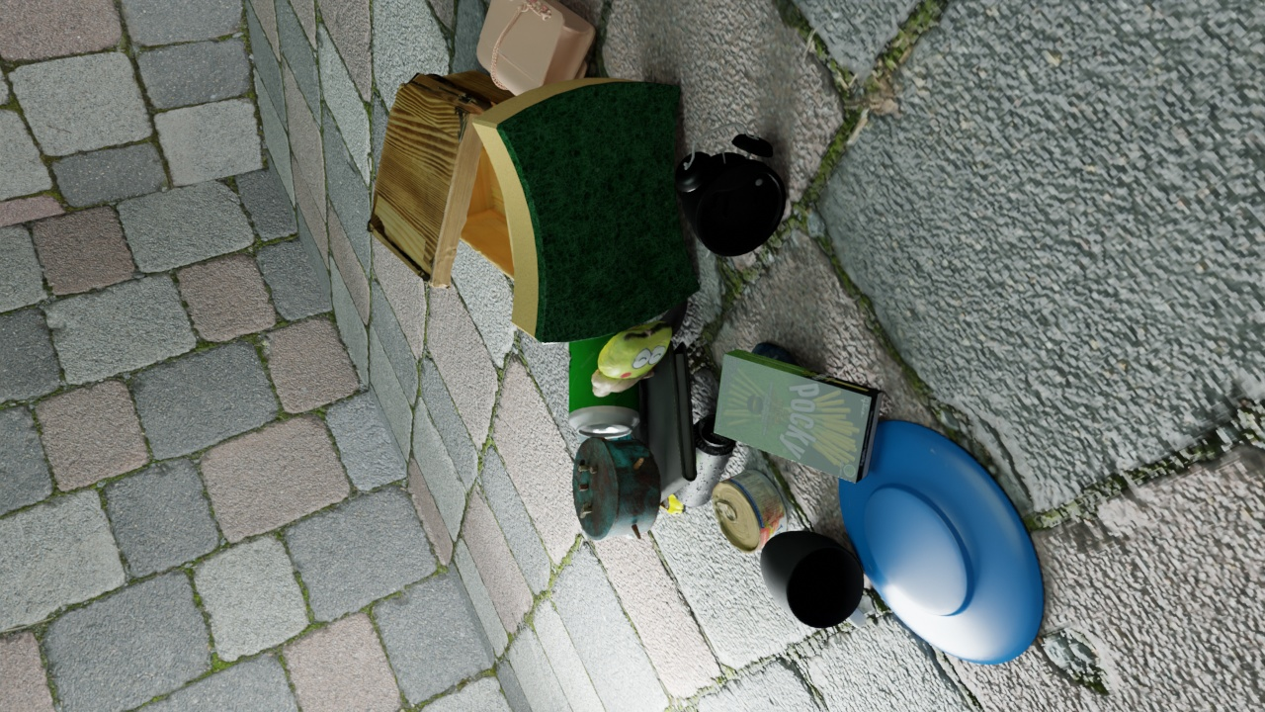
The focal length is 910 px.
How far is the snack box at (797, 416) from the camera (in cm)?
82.5
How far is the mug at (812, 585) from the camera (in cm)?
91.8
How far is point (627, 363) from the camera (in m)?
0.98
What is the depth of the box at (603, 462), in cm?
128.3
